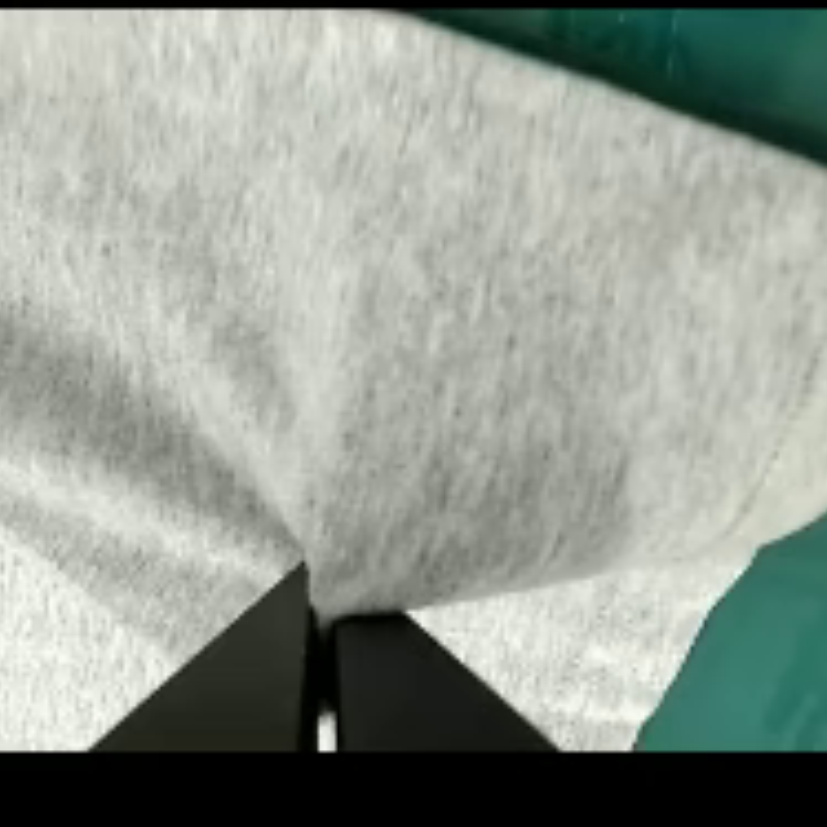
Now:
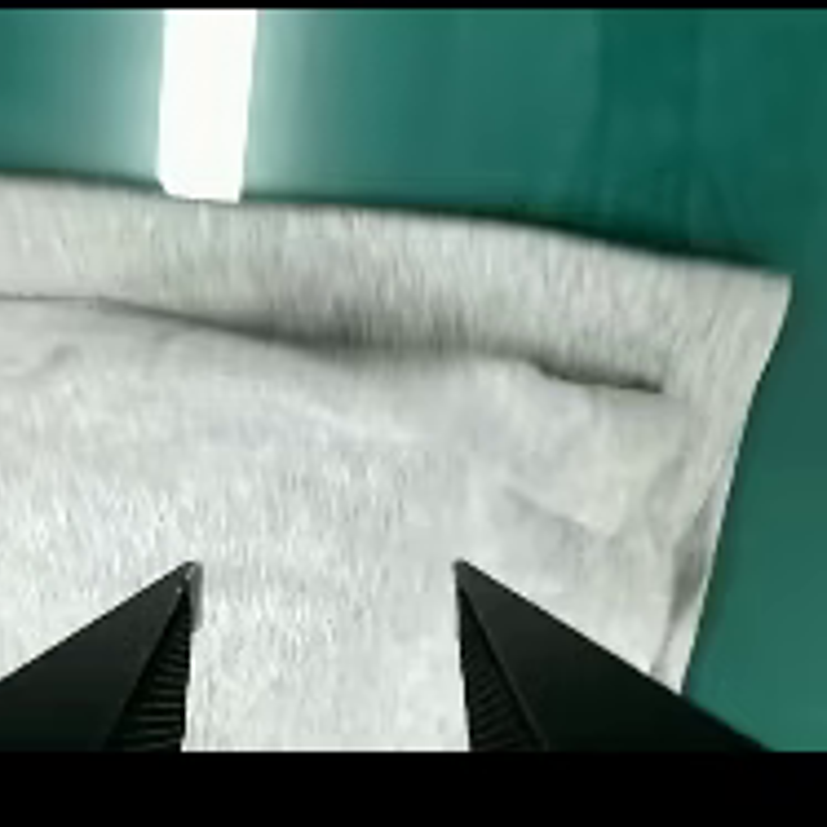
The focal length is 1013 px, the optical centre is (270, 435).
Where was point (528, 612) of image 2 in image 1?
on the gripper
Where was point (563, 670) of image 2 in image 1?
on the gripper
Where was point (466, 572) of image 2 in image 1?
on the gripper
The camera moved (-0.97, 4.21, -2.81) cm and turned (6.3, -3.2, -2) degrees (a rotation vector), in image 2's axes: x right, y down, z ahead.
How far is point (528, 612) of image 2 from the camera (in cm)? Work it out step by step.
Same point in image 1: it moves with the camera, so can't triangulate
Estimated depth ≈ 14.0 cm
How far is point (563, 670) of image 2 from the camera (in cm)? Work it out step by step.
Same point in image 1: it moves with the camera, so can't triangulate
Estimated depth ≈ 12.1 cm
